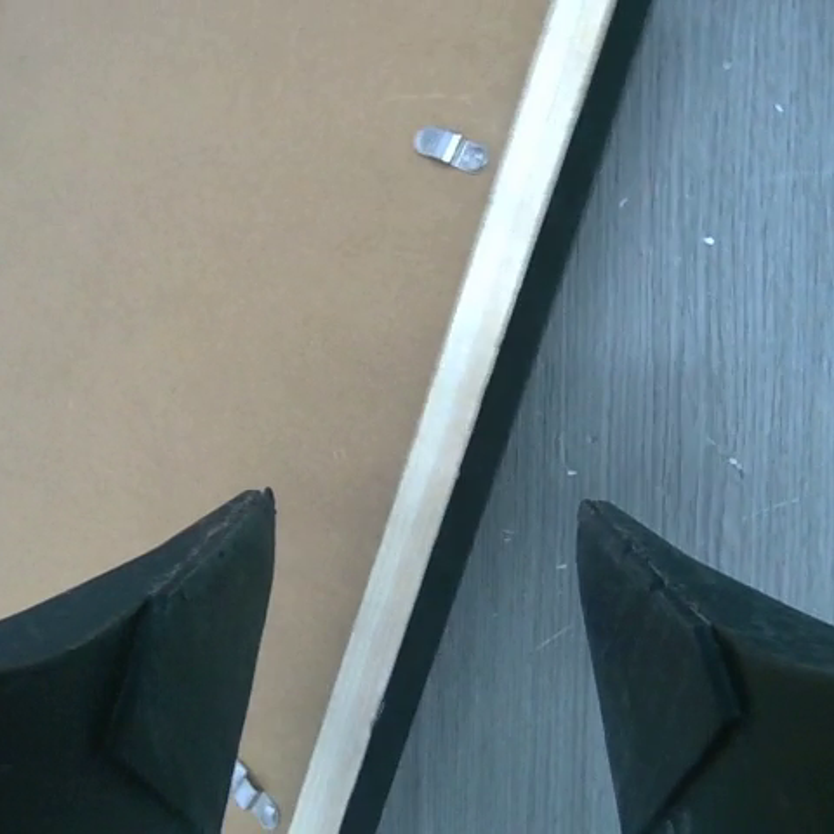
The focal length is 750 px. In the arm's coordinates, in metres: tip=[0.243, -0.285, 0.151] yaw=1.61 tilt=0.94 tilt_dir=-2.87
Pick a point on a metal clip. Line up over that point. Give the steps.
Metal clip: at (440, 143)
Spot straight below the gripper: (538, 483)
Error right in the image ~ -0.009 m
Error up in the image ~ 0.092 m
Image right, in the arm's axes = (cos(yaw), sin(yaw)) = (cos(1.61), sin(1.61)) = (-0.039, 0.999)
Image up, in the arm's axes = (-sin(yaw), cos(yaw)) = (-0.999, -0.039)
Move = error right * image right + error up * image up = -0.009 * (-0.039, 0.999) + 0.092 * (-0.999, -0.039) = (-0.092, -0.013) m
Goal = tip + move = (0.243, -0.285) + (-0.092, -0.013) = (0.151, -0.298) m
Length of the move = sqrt((-0.092)**2 + (-0.013)**2) = 0.093 m
Lined up before the move (within 0.02 m)? 0.093 >= 0.02, so no
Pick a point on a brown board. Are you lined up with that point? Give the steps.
Brown board: at (185, 278)
Spot straight below the gripper: (538, 483)
Error right in the image ~ -0.110 m
Error up in the image ~ 0.070 m
Image right, in the arm's axes = (cos(yaw), sin(yaw)) = (cos(1.61), sin(1.61)) = (-0.039, 0.999)
Image up, in the arm's axes = (-sin(yaw), cos(yaw)) = (-0.999, -0.039)
Move = error right * image right + error up * image up = -0.110 * (-0.039, 0.999) + 0.070 * (-0.999, -0.039) = (-0.066, -0.113) m
Goal = tip + move = (0.243, -0.285) + (-0.066, -0.113) = (0.177, -0.398) m
Length of the move = sqrt((-0.066)**2 + (-0.113)**2) = 0.131 m
Lined up (within 0.02 m)? 0.131 >= 0.02, so no
